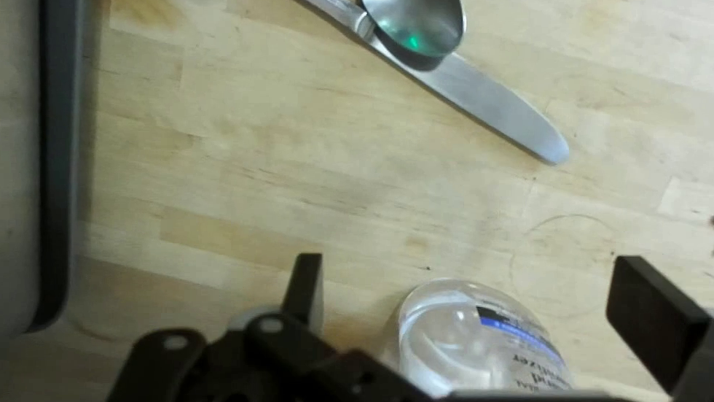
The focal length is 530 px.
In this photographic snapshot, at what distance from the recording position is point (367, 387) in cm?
8.8

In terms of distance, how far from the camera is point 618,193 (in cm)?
30.5

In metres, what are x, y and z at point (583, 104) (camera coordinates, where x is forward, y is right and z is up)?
(0.291, 0.123, 0.052)

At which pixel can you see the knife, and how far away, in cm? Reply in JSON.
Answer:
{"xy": [497, 109], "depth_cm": 29.2}

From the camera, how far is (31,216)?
258 millimetres

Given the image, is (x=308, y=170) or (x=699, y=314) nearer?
(x=699, y=314)

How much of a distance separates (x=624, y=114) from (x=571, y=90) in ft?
0.106

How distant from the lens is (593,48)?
11.09 inches

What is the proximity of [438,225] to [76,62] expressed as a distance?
206 mm

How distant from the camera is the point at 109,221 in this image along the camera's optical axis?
1.078ft

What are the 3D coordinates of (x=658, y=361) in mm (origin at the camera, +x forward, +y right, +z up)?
(132, 75, -40)

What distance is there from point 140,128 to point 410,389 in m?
0.268

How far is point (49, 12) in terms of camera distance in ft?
0.799

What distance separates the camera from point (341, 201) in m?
0.317

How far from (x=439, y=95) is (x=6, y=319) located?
0.792 ft

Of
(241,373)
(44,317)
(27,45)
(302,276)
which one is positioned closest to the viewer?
(241,373)

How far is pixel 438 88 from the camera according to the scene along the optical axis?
29.0 cm

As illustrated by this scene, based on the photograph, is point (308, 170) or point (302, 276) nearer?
point (302, 276)

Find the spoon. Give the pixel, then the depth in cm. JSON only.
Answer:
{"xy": [413, 6], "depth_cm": 27.3}
